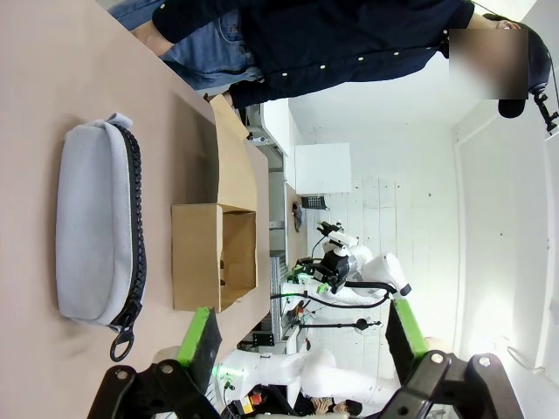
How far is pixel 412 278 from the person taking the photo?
3.262 meters

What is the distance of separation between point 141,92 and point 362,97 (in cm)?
268.1

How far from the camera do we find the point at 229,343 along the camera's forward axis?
74.1 centimetres

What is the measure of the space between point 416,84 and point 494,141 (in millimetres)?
879

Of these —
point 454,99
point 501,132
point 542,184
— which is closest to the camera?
point 542,184

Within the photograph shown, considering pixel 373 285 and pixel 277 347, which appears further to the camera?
pixel 277 347

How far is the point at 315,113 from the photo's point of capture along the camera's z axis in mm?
3131

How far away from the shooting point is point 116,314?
0.877ft

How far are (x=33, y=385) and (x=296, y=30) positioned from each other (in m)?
0.709

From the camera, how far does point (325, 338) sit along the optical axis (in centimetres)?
342.2

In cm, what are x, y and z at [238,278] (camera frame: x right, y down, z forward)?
(-9.6, 15.0, 73.1)

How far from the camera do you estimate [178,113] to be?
1.764 feet

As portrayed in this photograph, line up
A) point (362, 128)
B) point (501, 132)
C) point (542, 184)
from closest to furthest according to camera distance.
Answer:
point (542, 184) → point (501, 132) → point (362, 128)

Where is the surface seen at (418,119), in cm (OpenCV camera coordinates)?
(149.8, -102.6, 308.7)

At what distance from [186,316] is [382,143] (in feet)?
10.531

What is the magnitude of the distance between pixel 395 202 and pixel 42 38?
341.6 centimetres

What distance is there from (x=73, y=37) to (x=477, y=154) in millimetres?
3313

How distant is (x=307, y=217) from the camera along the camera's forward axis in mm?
2936

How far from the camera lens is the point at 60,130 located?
0.277m

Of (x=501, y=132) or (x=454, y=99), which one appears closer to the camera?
(x=501, y=132)

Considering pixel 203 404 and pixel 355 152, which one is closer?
pixel 203 404

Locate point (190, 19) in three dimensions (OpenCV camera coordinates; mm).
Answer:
(-163, -357, 488)

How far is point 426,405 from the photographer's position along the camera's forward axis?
0.239ft
